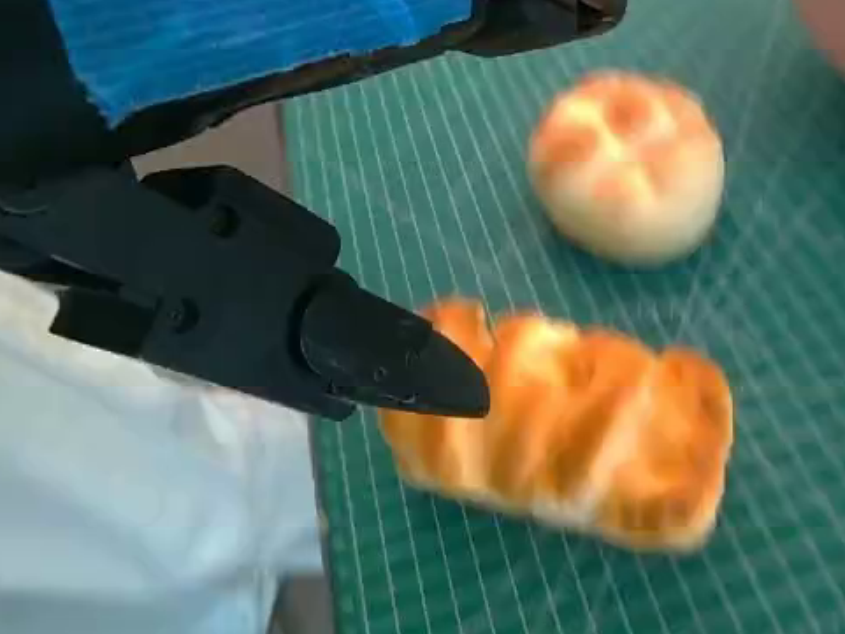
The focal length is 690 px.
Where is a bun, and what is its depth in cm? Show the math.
Position in the image: (626, 165)
Edges: (530, 150), (725, 186)
Apparent size = sqrt((725 - 530)^2 + (186 - 150)^2) = 198 px
Physical size ≈ 7.5 cm
Distance = focal length * physical size / apparent size = 690 * 7.5 / 198 = 26.1 cm
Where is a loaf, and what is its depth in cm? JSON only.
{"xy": [570, 420], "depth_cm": 18.6}
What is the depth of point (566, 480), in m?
0.183
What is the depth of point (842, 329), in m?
0.235
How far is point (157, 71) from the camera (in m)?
0.056
